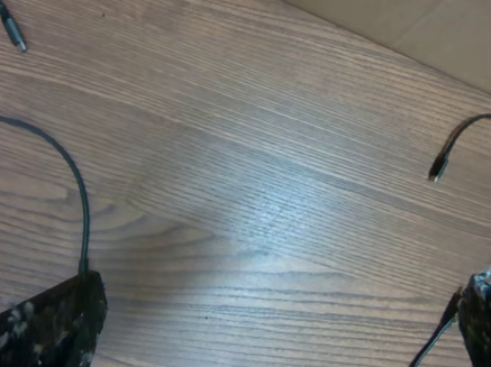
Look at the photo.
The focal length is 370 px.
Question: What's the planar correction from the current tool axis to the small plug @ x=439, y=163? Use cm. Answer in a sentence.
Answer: It's 17.3 centimeters to the right and 10.7 centimeters down in the gripper's frame.

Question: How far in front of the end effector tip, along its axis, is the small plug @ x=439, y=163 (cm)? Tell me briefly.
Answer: Close to 30.3 centimeters.

